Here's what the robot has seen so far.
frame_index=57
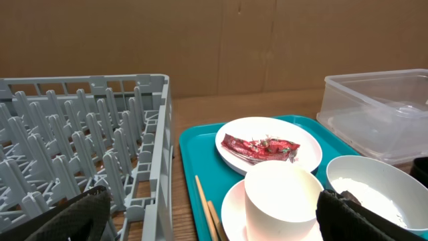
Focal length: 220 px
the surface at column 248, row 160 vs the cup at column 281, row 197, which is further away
the surface at column 248, row 160
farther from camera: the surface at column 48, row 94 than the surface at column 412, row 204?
yes
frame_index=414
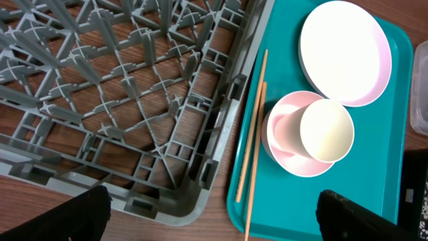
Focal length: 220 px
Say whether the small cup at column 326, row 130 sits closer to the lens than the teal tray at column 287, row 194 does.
yes
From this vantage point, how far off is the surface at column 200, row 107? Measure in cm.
about 31.3 centimetres
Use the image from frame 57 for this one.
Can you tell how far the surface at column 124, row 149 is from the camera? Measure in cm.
about 29.9 centimetres
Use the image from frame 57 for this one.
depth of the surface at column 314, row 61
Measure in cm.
about 65.8 centimetres
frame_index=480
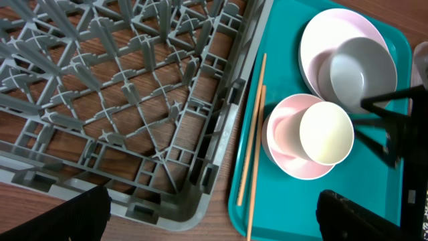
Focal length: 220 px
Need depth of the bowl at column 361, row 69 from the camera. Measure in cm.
about 37.7 centimetres
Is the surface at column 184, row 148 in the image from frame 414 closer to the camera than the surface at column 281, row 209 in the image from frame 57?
no
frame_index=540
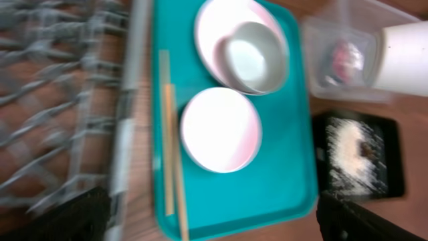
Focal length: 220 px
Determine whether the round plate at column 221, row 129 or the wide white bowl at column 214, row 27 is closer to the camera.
the round plate
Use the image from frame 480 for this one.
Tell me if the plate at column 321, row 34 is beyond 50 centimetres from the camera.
no
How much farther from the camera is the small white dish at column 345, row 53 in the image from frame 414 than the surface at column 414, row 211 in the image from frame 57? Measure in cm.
11.2 centimetres
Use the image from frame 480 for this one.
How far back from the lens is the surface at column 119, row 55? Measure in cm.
about 30.2 centimetres
